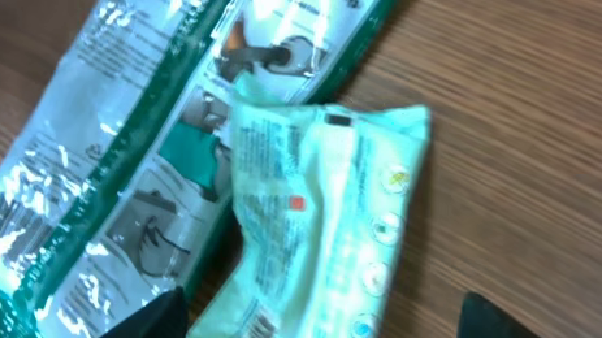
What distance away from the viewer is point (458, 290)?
17.1 centimetres

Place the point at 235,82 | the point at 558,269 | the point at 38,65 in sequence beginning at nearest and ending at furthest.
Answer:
the point at 558,269 < the point at 235,82 < the point at 38,65

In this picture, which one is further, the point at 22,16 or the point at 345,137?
the point at 22,16

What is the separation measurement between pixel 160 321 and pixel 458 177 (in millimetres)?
132

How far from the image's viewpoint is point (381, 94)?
0.185 metres

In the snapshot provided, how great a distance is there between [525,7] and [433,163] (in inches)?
2.99

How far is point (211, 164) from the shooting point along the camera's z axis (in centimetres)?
18.6

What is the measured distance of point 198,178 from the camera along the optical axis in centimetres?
18.8

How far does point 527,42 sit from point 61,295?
0.241 meters

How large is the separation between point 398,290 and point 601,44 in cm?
13.0

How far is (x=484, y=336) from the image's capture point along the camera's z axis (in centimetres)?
7.9

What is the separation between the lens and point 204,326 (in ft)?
0.564

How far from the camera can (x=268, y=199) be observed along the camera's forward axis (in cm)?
16.7

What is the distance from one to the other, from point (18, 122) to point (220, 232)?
145mm

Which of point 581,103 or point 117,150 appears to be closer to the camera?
point 581,103

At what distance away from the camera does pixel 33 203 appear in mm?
218

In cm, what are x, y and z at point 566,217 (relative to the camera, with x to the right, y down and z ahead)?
(10.5, 1.9, 16.1)

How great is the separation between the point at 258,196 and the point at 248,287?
0.118 ft

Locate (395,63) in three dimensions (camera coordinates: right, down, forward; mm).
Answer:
(42, -47, 184)

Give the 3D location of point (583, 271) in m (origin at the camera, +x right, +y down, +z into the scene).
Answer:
(0.109, 0.040, 0.158)

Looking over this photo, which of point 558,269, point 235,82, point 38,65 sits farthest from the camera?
point 38,65

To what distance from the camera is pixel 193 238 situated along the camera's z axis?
18.6cm

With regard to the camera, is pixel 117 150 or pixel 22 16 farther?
pixel 22 16
